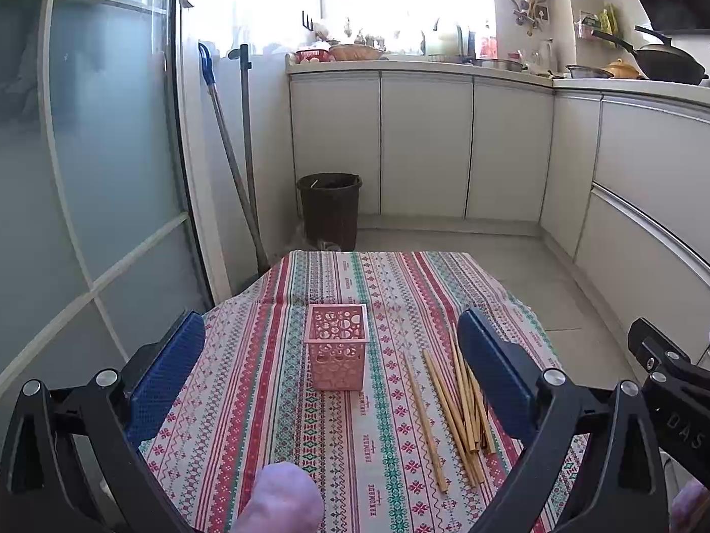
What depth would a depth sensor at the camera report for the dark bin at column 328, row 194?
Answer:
1.139 m.
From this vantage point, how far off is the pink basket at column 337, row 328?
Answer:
0.421 m.
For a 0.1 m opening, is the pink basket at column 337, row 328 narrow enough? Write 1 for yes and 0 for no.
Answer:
1
